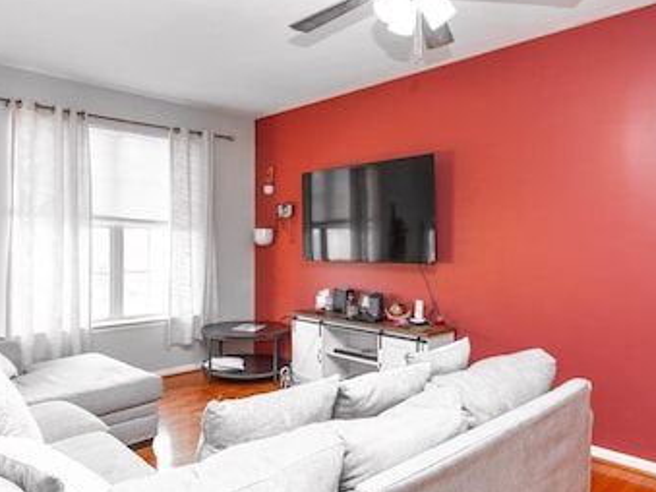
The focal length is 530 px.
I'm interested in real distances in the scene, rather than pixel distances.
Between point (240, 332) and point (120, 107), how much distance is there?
221 cm

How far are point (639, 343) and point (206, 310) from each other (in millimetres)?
3506

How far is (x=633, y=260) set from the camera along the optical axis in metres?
3.07

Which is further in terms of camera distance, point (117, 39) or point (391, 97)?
point (391, 97)

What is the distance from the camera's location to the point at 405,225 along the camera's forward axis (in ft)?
13.1

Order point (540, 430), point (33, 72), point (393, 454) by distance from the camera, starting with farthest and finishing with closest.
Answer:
point (33, 72) > point (540, 430) > point (393, 454)

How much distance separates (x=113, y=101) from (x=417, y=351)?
3230 mm

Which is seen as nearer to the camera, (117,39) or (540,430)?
(540,430)

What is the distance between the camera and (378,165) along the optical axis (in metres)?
4.15

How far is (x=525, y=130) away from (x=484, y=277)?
1.02 metres

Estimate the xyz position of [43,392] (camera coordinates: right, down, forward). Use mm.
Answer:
(-1545, 787, 2784)

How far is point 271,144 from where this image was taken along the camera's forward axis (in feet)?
17.6

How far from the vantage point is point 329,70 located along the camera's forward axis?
13.2 feet

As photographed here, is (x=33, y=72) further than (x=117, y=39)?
Yes

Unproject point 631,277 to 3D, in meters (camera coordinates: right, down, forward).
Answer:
(1.71, 0.18, 3.09)

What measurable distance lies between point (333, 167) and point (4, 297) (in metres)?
2.82

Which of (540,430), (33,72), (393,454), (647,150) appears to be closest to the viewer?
(393,454)

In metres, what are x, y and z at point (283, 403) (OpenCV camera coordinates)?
(-0.14, 0.46, 1.55)

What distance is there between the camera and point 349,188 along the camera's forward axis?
4.36 meters

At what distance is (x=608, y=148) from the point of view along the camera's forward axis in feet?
10.4

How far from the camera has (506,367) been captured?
206cm

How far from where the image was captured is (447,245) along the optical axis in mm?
3916

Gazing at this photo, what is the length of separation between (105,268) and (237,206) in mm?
1476
